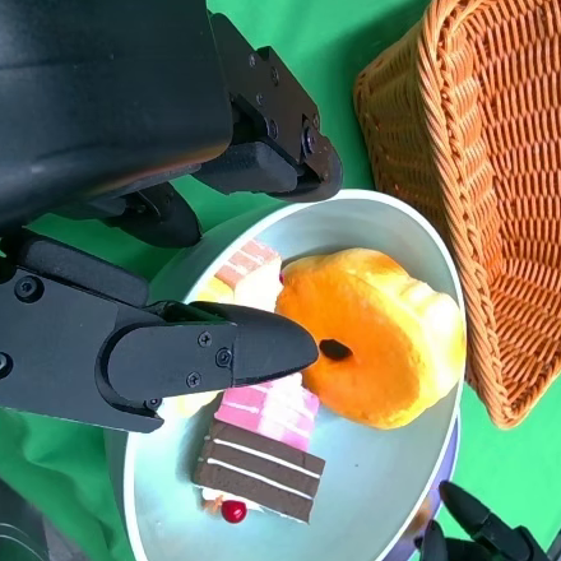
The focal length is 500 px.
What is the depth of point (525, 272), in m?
0.45
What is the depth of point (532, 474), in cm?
60.9
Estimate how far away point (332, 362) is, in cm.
27.4
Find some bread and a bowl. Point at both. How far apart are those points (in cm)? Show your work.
Bread: at (386, 333), depth ≈ 23.6 cm
Bowl: at (379, 473), depth ≈ 29.6 cm
Offset in the image plane ≈ 9.0 cm
Depth offset = 29.6 - 23.6 = 6.0 cm
Straight-line distance = sqrt(offset in the image plane^2 + depth offset^2) = sqrt(9.0^2 + 6.0^2) = 10.8 cm
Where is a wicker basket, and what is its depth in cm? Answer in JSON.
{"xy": [486, 112], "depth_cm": 39.9}
